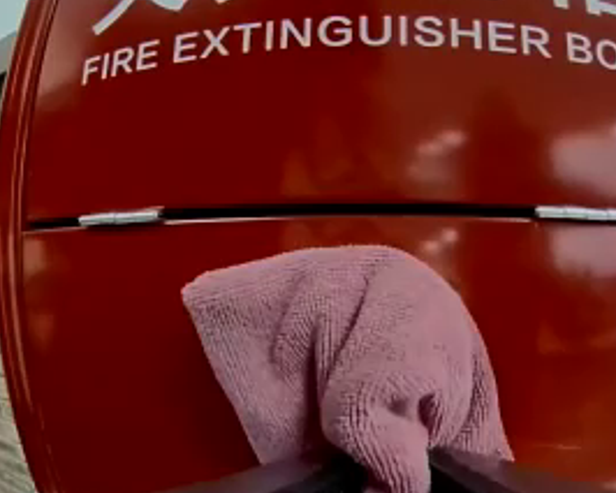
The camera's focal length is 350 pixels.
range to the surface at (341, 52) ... 10.7 cm
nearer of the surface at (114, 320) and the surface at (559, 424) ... the surface at (559, 424)
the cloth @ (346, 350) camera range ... 10.0 cm
